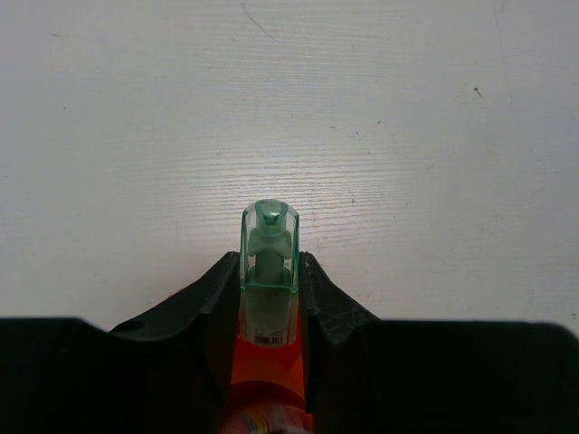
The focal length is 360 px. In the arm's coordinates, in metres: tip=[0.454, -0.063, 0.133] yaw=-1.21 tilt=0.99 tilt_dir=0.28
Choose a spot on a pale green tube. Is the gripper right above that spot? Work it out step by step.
Pale green tube: at (269, 237)
Going straight down, the gripper lands at: (269, 260)
Gap right in the picture ≈ -0.001 m
Gap up in the picture ≈ 0.009 m
Picture right, in the arm's axes = (cos(yaw), sin(yaw)) = (cos(-1.21), sin(-1.21)) = (0.353, -0.936)
Picture up, in the arm's axes = (-sin(yaw), cos(yaw)) = (0.936, 0.353)
Move = gap right · picture right + gap up · picture up = -0.001 · (0.353, -0.936) + 0.009 · (0.936, 0.353) = (0.008, 0.004) m
Target = tip + move = (0.454, -0.063) + (0.008, 0.004) = (0.462, -0.059) m
Distance to move = √(0.008² + 0.004²) = 0.009 m
Lined up (within 0.02 m)? 0.009 < 0.02, so yes
